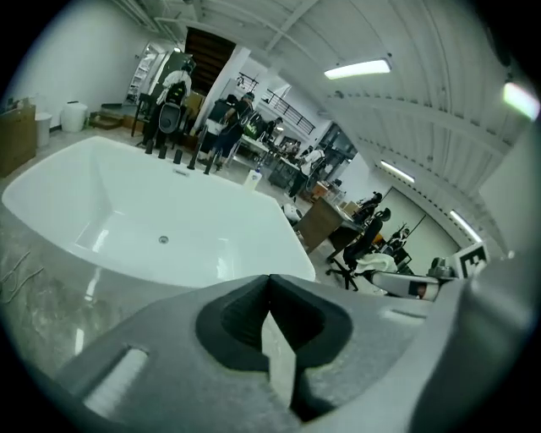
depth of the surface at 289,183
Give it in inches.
That's 158.6 in.
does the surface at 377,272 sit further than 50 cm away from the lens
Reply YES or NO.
YES.
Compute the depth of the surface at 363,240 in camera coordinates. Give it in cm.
The depth is 143.1 cm.
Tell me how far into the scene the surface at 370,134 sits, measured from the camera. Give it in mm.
That's 2700 mm.
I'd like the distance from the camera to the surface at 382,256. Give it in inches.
Approximately 43.4 in.
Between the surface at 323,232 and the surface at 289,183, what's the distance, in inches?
Around 111.9 in.
